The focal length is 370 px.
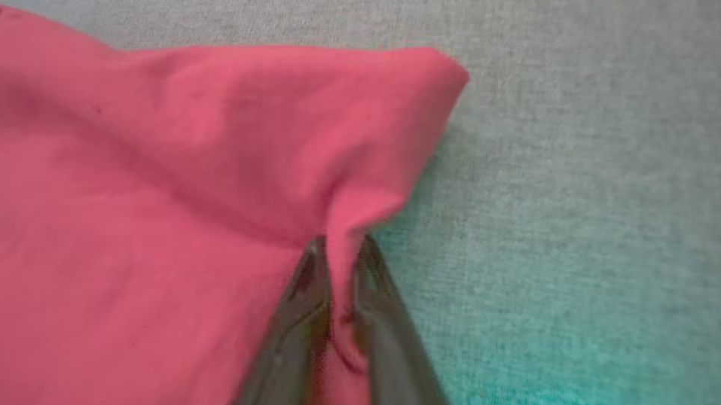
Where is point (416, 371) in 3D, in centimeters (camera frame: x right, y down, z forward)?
(0.9, 2.9, 6.2)

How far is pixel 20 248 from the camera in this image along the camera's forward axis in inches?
4.13

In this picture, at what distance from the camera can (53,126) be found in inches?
4.29

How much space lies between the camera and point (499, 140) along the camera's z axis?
4.16 inches

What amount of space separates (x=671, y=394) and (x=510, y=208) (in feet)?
0.169

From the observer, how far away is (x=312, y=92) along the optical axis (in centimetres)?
9.4

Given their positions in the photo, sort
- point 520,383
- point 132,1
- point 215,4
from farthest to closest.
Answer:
1. point 132,1
2. point 215,4
3. point 520,383

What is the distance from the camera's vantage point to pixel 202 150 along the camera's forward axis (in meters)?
0.095

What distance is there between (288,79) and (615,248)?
89mm

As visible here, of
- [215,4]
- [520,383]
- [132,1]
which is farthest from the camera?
[132,1]

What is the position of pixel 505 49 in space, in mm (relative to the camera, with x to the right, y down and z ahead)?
(44, -47, 117)

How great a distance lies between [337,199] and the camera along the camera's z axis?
9.4 cm

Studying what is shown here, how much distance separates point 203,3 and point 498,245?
162 mm

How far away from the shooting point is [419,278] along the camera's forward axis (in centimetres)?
9.6

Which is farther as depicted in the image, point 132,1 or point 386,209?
point 132,1

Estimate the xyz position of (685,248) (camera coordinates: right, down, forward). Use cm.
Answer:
(7.4, 1.0, 8.6)

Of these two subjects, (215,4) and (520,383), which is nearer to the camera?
(520,383)

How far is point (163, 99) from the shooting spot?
3.93 inches

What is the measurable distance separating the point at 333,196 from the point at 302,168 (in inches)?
0.43

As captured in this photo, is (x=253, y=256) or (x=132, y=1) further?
(x=132, y=1)

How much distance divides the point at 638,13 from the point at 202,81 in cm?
12.7

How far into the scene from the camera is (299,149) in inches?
3.76

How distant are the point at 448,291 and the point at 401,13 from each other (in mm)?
97
